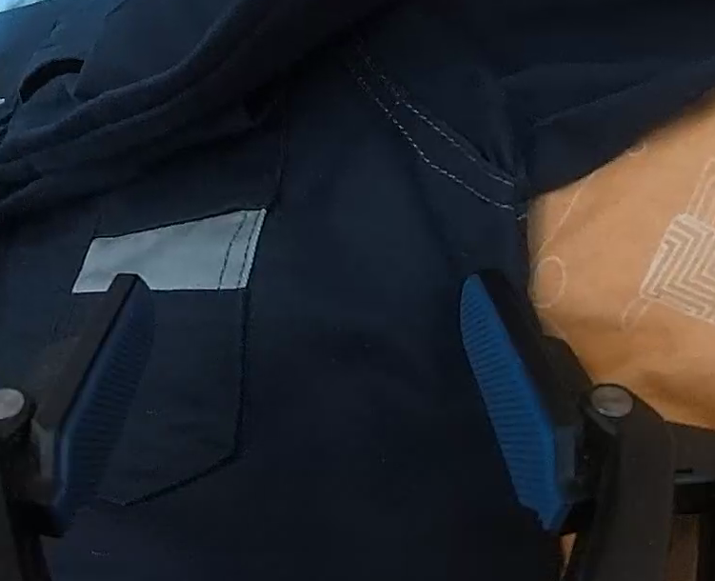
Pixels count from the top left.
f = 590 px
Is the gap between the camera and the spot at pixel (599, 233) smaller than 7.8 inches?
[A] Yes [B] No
[A]
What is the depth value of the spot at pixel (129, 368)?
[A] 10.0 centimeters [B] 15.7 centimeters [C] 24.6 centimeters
[A]
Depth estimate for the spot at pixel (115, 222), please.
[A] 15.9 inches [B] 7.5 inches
[B]
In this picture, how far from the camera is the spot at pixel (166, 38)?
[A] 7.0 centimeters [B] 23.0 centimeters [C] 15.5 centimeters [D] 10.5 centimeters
[C]
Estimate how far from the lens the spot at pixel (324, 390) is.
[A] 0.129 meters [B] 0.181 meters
[A]
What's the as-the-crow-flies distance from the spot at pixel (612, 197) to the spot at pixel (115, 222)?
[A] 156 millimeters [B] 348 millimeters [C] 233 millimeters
[A]
